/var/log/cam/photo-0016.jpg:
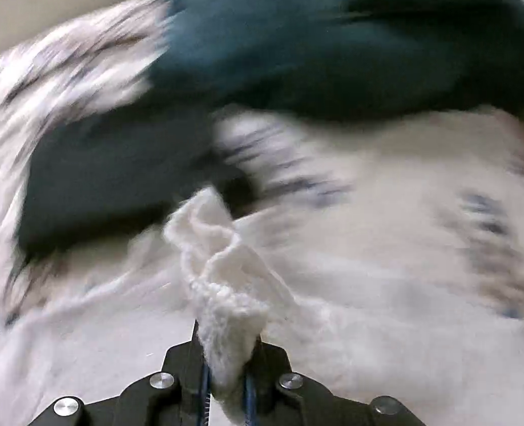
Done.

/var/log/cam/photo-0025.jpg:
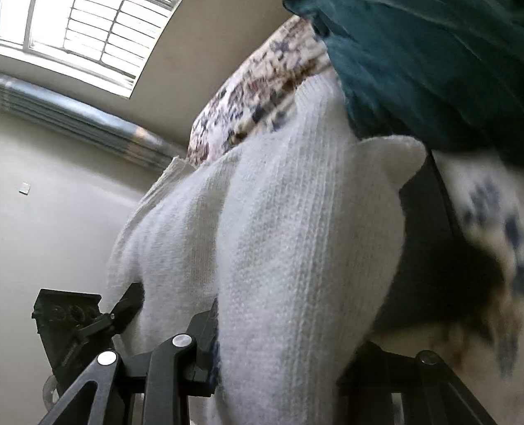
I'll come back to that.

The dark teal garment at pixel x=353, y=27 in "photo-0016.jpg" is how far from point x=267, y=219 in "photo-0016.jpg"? Close to 8.0 inches.
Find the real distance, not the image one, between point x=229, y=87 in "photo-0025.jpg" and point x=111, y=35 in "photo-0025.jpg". Looks like 37.8 inches.
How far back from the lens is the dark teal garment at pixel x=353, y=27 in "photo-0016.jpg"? Maybe 9.6 inches.
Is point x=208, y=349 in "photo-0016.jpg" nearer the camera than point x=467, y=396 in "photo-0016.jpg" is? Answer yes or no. yes
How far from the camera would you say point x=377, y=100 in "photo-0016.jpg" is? Point x=377, y=100 in "photo-0016.jpg" sits about 10.5 inches away.
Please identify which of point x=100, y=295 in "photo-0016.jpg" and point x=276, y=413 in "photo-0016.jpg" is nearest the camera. Point x=276, y=413 in "photo-0016.jpg" is the nearer one.
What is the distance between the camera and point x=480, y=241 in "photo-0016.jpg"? I'd estimate 7.1 inches.
